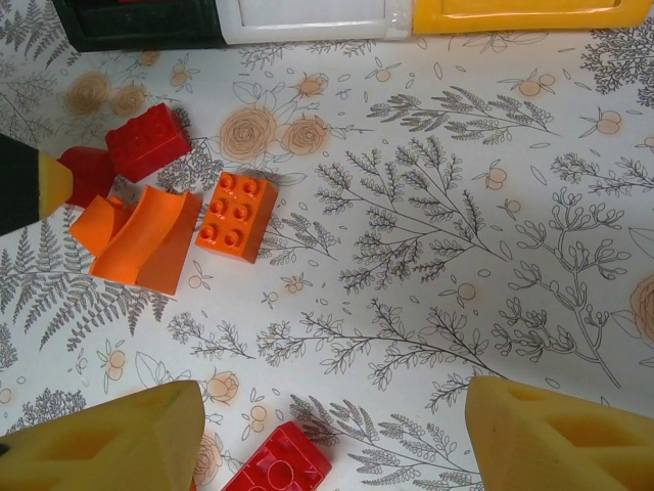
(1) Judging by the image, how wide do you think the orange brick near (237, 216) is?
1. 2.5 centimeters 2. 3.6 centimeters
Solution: 2
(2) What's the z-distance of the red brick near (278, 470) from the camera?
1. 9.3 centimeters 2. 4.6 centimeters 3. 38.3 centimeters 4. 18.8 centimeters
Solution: 4
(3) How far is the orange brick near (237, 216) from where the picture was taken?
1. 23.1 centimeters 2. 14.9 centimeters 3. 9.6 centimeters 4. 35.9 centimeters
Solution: 1
